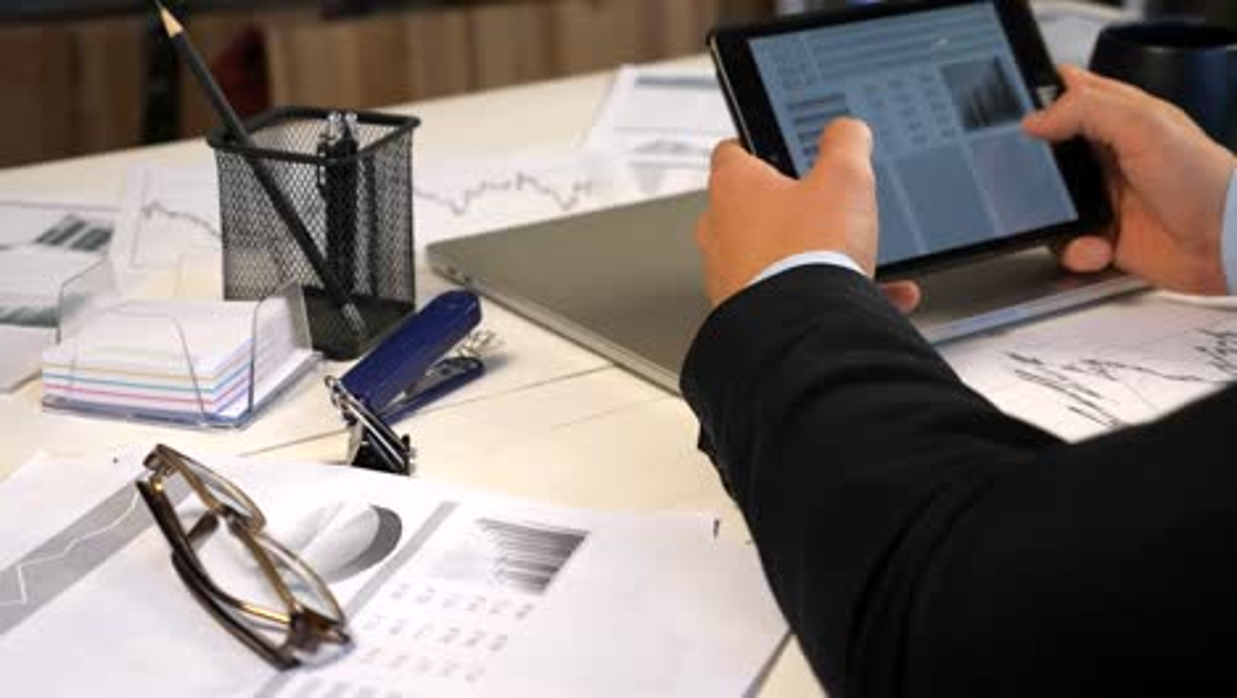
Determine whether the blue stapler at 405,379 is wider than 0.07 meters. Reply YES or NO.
NO
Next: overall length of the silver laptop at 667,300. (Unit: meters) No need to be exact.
0.31 meters
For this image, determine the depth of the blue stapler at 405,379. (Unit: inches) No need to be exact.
38 inches
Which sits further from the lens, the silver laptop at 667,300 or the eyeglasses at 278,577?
the silver laptop
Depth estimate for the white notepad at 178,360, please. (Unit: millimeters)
958 millimeters
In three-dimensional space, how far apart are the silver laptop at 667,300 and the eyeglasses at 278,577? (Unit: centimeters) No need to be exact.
27 centimeters
